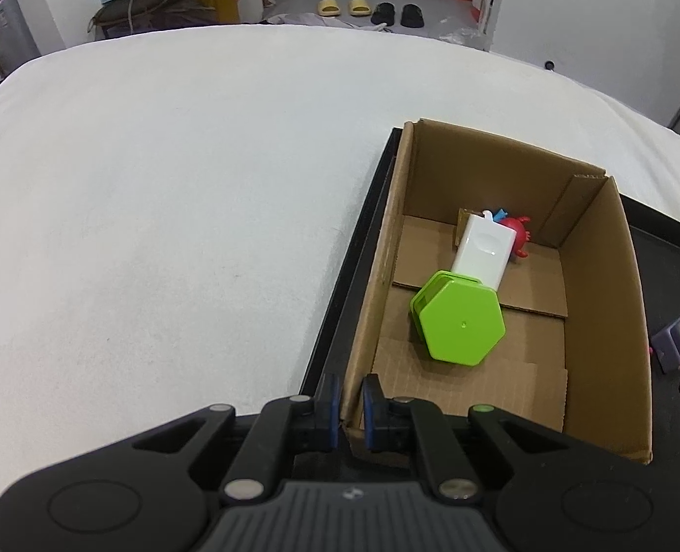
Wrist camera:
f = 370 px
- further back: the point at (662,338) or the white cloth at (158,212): the white cloth at (158,212)
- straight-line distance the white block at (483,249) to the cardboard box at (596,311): 8.8 cm
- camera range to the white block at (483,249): 23.2 cm
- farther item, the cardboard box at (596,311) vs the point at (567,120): the point at (567,120)
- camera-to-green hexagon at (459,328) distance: 18.9 cm
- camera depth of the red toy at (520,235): 24.5 cm
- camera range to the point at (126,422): 21.8 cm
